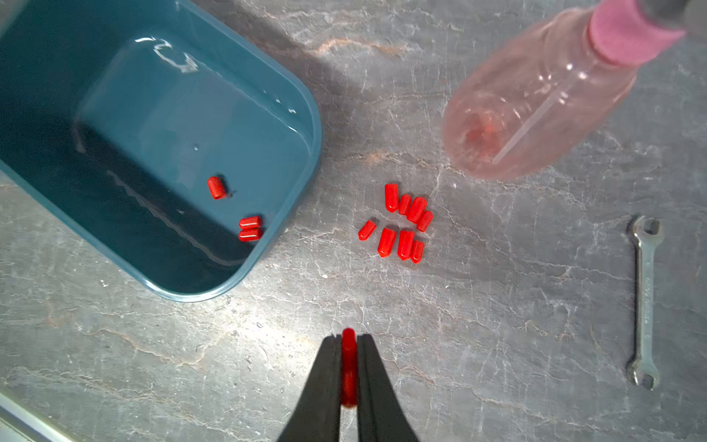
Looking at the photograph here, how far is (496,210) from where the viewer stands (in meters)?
0.23

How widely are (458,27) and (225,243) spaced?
0.960 feet

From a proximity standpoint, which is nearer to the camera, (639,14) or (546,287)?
(639,14)

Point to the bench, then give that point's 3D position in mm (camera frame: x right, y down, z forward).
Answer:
(497, 306), at (132, 76, 219)

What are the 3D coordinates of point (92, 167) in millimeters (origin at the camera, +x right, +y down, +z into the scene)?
(-239, -40, 230)

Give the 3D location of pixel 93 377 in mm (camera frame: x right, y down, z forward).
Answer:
(-227, 136, 220)

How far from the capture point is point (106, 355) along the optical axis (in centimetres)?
22.2

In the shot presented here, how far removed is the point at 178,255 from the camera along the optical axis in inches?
8.16

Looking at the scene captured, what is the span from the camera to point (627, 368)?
0.21 meters

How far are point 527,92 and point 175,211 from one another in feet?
0.93

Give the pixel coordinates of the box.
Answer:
(305, 160)

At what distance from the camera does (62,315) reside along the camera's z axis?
22.5 centimetres

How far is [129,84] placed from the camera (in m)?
0.24

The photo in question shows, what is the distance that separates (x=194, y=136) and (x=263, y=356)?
0.20 meters

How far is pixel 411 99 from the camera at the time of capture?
0.772 ft

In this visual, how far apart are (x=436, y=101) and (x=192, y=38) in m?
0.23

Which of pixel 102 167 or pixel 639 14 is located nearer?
pixel 639 14

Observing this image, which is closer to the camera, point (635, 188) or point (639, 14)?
point (639, 14)

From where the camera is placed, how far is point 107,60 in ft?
0.77
